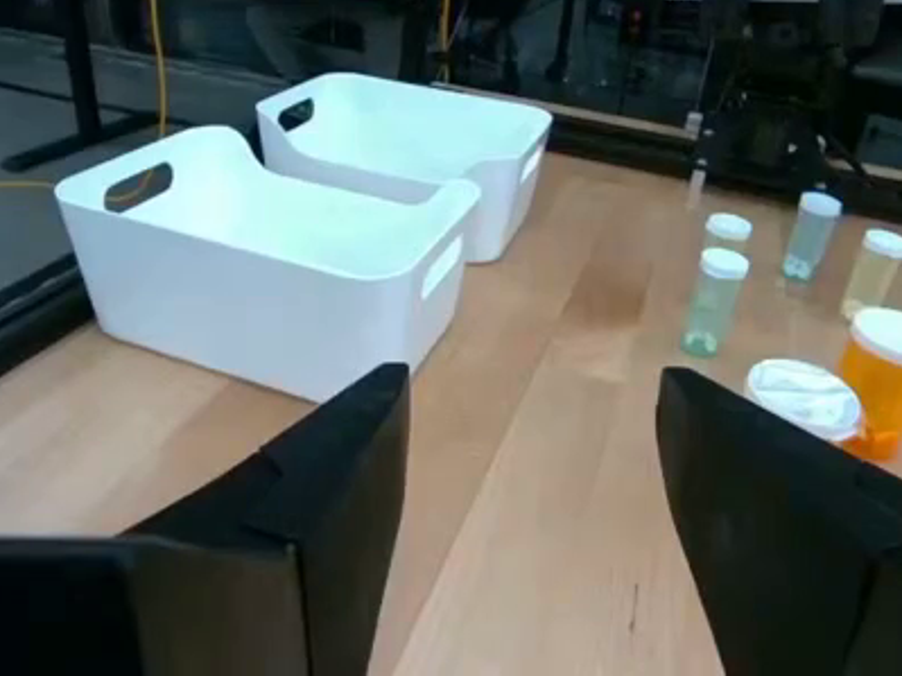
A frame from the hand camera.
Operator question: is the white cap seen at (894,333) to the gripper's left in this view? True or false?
False.

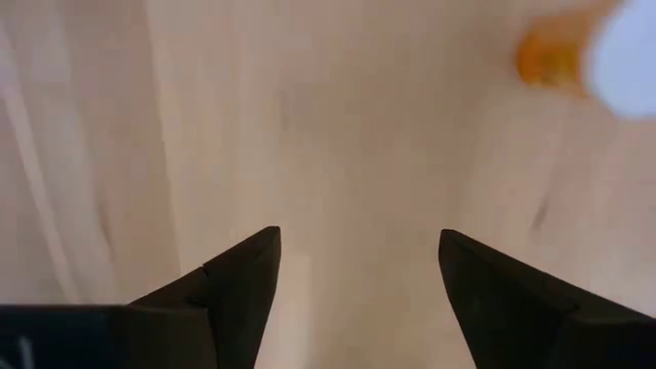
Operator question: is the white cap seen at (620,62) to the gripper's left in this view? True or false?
False.

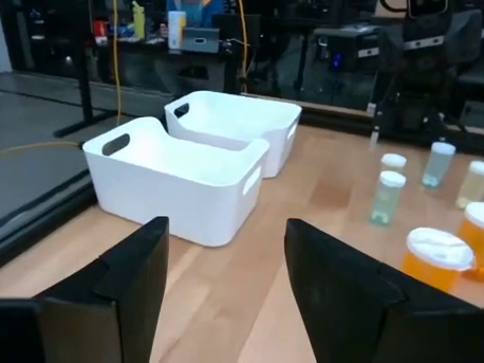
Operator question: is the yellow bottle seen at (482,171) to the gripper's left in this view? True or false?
False.

